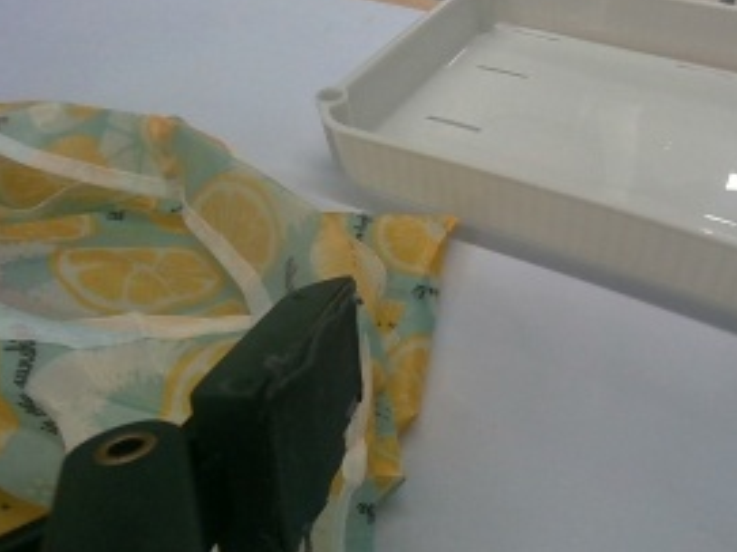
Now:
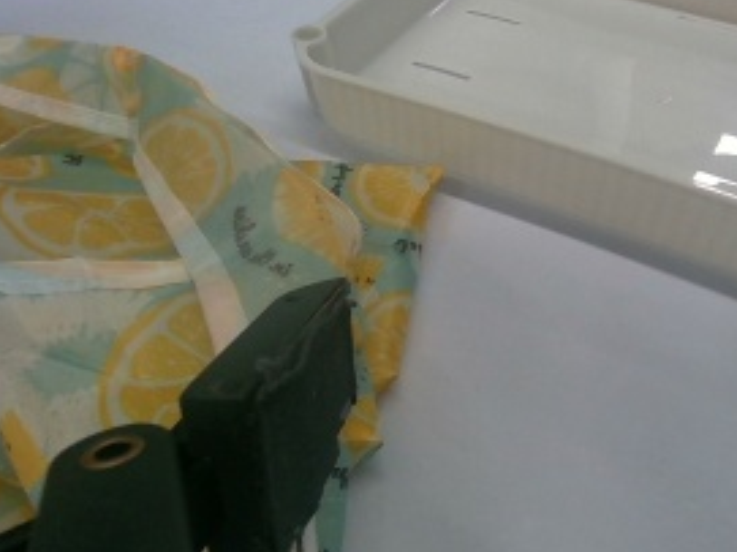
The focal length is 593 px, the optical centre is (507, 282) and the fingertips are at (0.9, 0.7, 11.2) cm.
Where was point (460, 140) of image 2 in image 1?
[473, 190]
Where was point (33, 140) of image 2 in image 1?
[71, 196]
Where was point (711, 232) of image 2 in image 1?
[712, 271]
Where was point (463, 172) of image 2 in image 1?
[477, 220]
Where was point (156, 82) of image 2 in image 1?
[191, 148]
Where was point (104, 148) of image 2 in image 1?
[137, 201]
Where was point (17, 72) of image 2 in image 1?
[58, 139]
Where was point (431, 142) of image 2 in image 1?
[445, 193]
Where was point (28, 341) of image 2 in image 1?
[94, 388]
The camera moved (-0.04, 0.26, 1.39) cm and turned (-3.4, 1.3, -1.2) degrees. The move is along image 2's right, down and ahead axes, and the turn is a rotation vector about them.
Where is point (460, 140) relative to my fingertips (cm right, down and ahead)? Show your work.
Match in image 1: (473, 190)
Lens distortion: small
Without the rotation = (473, 190) rotated by (3.4, -1.3, 1.2) degrees = (461, 153)
Shift in y = 153 − 140 = 13 px
Pixels from centre = 153 − 282 = -129 px
Depth = (focal length × move down − pixels from centre × move ahead) / shift = (593 × 0.26 − (-129) × 1.39) / 13 = (154.18 − (-179.31)) / 13 = 333.49 / 13 = 25.7 cm
Right of the camera = (x − centre x) × depth / focal length = (460 − 507) × 25.7 / 593 = -2.0 cm
Down from the camera = (y − centre y) × depth / focal length = (140 − 282) × 25.7 / 593 = -6.2 cm
Offset = (right, down, depth) − fingertips = (-2.0, -6.2, 25.7) − (0.9, 0.7, 11.2) = (-2.9, -6.9, 14.5) cm
Between the fingers? no
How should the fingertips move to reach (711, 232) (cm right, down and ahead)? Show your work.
Match in image 1: (712, 271)
Lens distortion: small
Without the rotation = (712, 271) rotated by (3.4, -1.3, 1.2) degrees = (698, 240)
Shift in x = 698 − 711 = -13 px
Pixels from centre = 698 − 507 = 191 px
Depth = (focal length × move right − pixels from centre × move ahead) / shift = (593 × (-0.04) − 191 × 1.39) / (-13) = (-23.72 − 265.49) / (-13) = -289.21 / (-13) = 22.2 cm
Right of the camera = (x − centre x) × depth / focal length = (711 − 507) × 22.2 / 593 = 7.6 cm
Down from the camera = (y − centre y) × depth / focal length = (232 − 282) × 22.2 / 593 = -1.9 cm
Offset = (right, down, depth) − fingertips = (7.6, -1.9, 22.2) − (0.9, 0.7, 11.2) = (6.7, -2.6, 11.0) cm
Between the fingers? no
